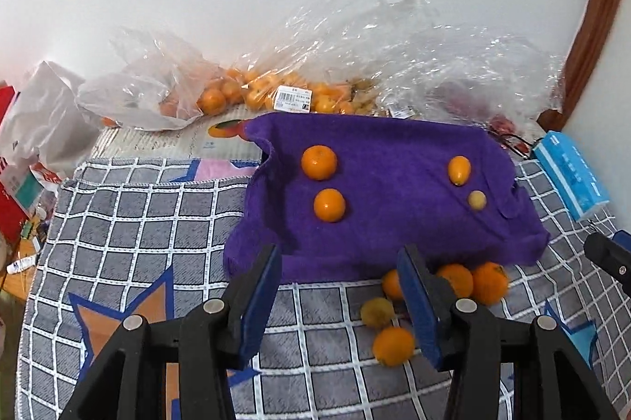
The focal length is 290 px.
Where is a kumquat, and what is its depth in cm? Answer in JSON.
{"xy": [459, 170], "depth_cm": 34.7}
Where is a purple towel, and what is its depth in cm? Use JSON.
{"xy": [390, 181], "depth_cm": 34.6}
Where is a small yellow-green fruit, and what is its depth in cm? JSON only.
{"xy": [477, 200], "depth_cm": 32.3}
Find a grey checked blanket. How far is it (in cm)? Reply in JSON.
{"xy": [135, 228], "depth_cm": 24.8}
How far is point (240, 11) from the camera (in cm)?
37.8
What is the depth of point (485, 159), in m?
0.386
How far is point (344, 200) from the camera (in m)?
0.286
